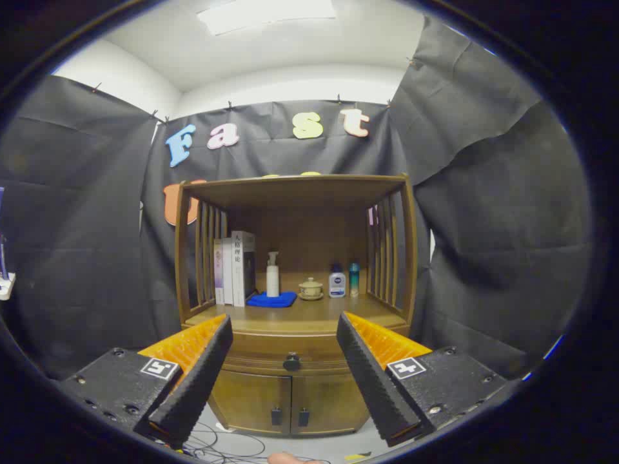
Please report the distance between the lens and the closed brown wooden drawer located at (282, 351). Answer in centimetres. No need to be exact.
Estimated at 39 centimetres.
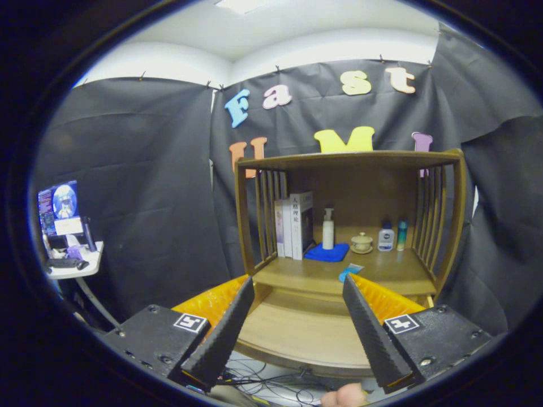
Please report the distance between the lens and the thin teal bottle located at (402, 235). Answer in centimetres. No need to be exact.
Estimated at 56 centimetres.
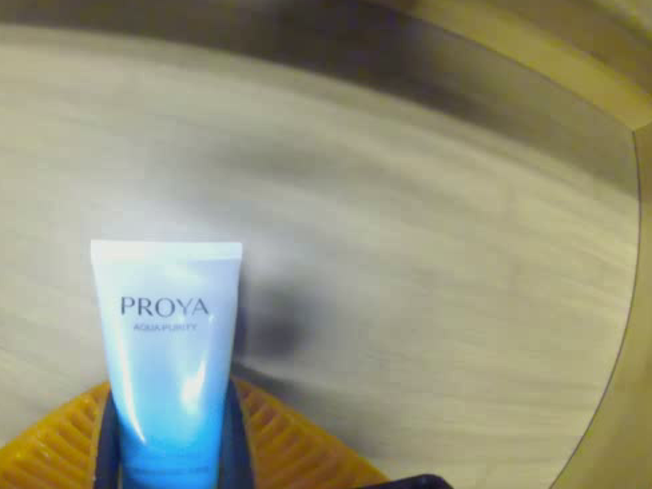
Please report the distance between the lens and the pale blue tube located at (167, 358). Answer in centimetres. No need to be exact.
Estimated at 12 centimetres.
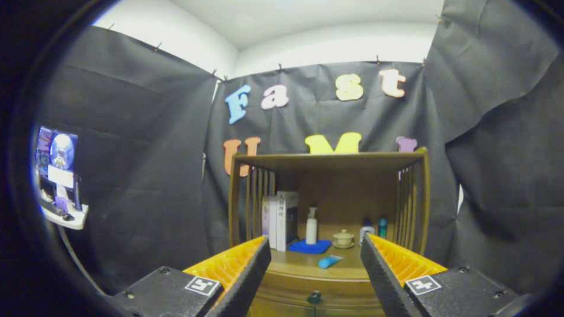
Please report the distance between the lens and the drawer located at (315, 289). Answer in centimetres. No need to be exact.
Estimated at 40 centimetres.
